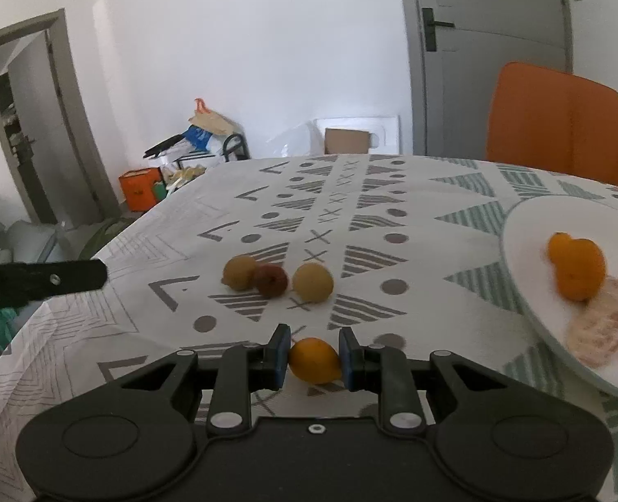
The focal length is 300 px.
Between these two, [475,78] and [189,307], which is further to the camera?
[475,78]

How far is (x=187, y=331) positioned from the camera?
20.5 cm

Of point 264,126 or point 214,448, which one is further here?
point 264,126

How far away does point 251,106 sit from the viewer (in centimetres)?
169.6

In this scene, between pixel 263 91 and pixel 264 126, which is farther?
pixel 264 126

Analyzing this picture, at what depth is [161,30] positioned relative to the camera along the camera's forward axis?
150.1 cm

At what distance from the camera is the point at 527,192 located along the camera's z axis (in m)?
0.28

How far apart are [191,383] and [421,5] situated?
1.67 meters

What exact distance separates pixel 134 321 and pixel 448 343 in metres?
0.23

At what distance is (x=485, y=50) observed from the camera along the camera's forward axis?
3.507ft

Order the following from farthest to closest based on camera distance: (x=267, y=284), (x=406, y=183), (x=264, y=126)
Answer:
(x=264, y=126)
(x=406, y=183)
(x=267, y=284)

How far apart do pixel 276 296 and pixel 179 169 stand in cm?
198.1

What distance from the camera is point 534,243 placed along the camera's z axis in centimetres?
18.7

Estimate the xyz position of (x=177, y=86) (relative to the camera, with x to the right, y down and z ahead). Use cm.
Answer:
(-90.8, -113.0, 174.4)

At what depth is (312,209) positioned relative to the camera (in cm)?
31.3

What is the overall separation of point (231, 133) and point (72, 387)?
1.78 meters

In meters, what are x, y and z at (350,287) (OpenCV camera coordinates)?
(0.030, 0.026, 0.217)

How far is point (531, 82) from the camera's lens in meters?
0.45

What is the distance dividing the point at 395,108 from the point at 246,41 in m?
0.94

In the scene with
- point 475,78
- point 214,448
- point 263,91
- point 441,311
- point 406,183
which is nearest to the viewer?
point 214,448

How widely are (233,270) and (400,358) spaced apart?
0.543 feet

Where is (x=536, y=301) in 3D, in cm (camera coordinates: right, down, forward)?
(14.6, 3.2, 15.5)

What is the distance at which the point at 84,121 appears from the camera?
1.91 m
